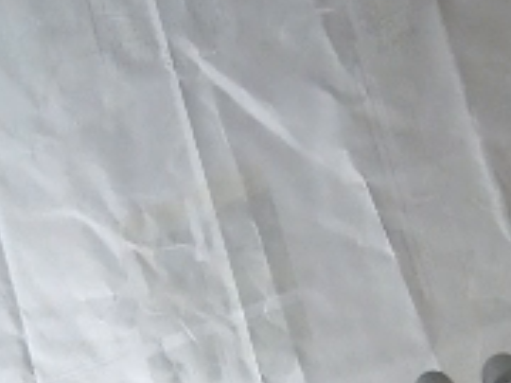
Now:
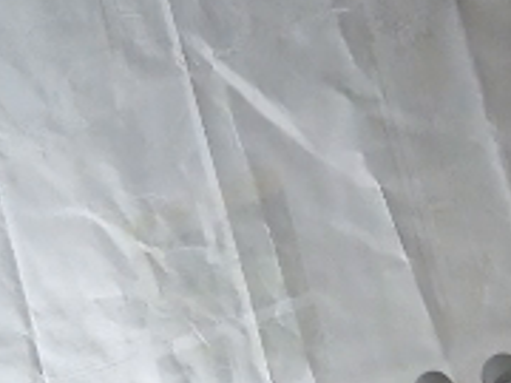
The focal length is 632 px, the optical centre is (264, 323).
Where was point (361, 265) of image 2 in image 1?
[348, 260]
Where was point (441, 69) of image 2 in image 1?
[424, 66]
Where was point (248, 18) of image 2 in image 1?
[234, 19]
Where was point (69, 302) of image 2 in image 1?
[60, 302]
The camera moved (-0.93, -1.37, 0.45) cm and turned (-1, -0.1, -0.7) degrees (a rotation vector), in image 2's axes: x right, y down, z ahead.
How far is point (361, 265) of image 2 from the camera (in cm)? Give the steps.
In image 1: (348, 260)
Lens distortion: small
Corrected for the turn = (348, 260) rotated by (1, 0.1, 0.7) degrees = (350, 250)
Disparity in y = 250 - 265 = -15 px
Pixels from centre = 250 - 323 = -73 px
Depth = (focal length * move down - pixels from centre * move ahead) / disparity = (632 * (-1.37) - (-73) * 0.45) / (-15) = (-865.84 - (-32.85)) / (-15) = -832.99 / (-15) = 55.5 cm
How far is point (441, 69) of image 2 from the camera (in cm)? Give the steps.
In image 1: (424, 66)
Lens distortion: small, but non-square pixels can throw off triangulation
Depth ≈ 55.1 cm
